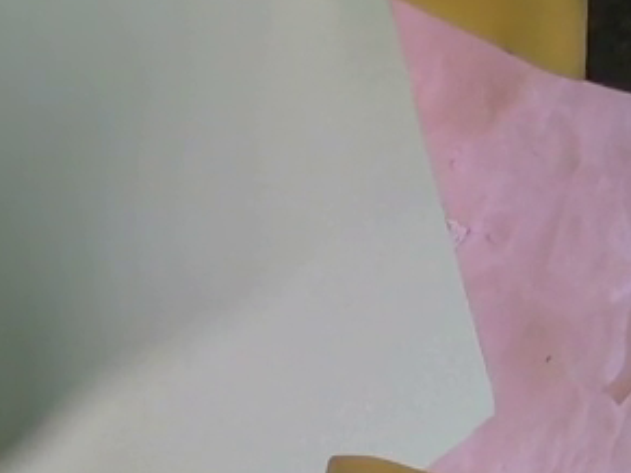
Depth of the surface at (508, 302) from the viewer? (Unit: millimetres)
195 mm
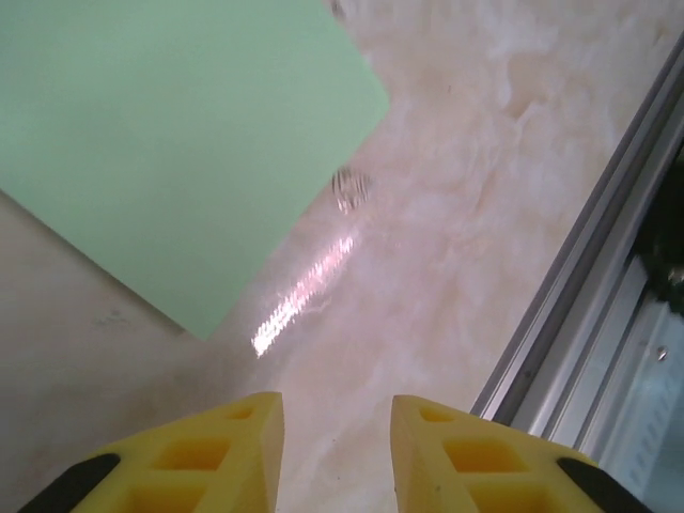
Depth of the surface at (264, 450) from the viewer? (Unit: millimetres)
73 mm
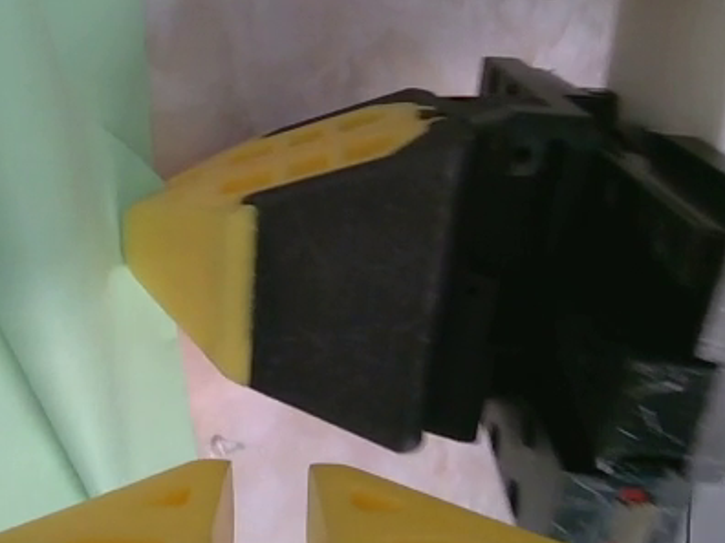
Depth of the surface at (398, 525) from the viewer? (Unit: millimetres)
75 mm
